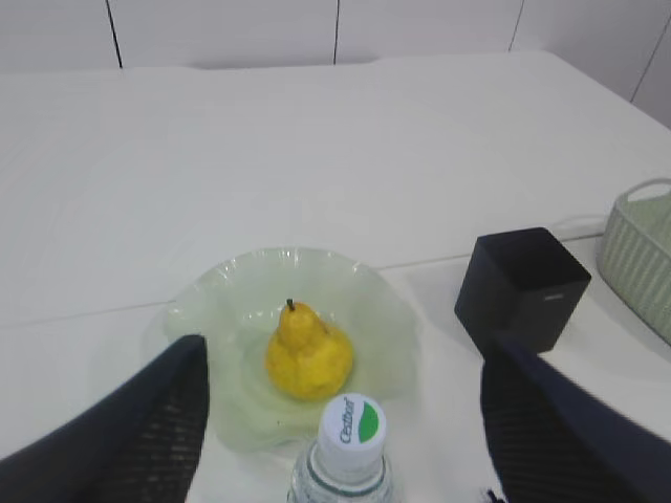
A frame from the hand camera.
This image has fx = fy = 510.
[request] If you slide a sheet of paper down over the printed photo from its top edge, which of the yellow pear at <310, 353> or the bottle at <343, 468> gets hidden first?
[reply] the yellow pear
[request] Would cropping away the right half of this picture keep the part of the sage green basket at <634, 254> in view?
[reply] no
